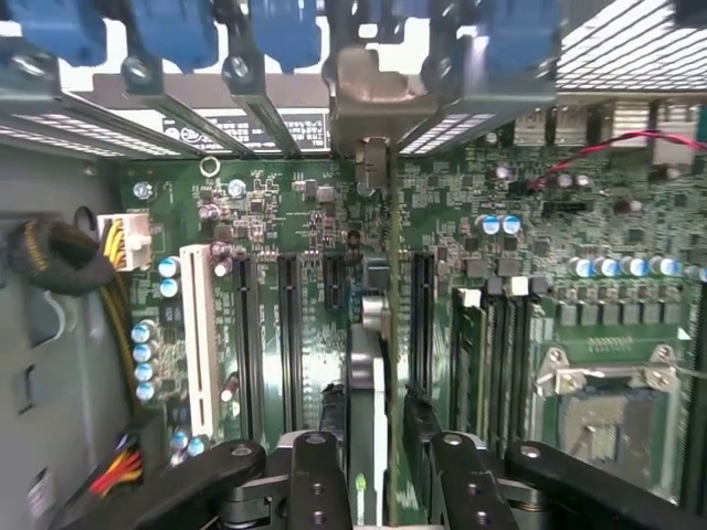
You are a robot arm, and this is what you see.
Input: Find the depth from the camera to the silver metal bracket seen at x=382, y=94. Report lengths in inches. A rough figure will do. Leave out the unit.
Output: 4
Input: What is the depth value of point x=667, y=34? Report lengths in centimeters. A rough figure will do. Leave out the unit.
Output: 10
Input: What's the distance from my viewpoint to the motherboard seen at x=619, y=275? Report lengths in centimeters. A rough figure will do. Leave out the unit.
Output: 21
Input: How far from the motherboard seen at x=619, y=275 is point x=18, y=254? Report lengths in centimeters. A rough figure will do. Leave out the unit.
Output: 24
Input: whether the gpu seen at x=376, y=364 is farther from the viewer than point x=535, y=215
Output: nope
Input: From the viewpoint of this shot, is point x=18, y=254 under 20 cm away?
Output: yep
